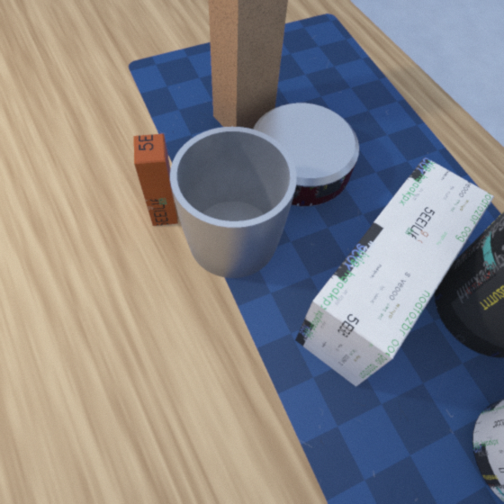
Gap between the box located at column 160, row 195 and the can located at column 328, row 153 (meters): 0.064
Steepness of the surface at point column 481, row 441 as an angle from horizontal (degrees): 90
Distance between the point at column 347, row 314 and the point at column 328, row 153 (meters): 0.148
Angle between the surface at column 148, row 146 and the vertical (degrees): 90
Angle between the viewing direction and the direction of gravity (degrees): 28
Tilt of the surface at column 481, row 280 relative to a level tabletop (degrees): 90
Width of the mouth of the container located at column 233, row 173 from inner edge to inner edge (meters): 0.068
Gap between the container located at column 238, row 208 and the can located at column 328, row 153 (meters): 0.010
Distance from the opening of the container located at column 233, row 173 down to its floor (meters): 0.072
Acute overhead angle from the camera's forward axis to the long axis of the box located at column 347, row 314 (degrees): 33
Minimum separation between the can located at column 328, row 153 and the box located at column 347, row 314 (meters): 0.041
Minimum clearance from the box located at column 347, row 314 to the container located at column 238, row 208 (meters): 0.045
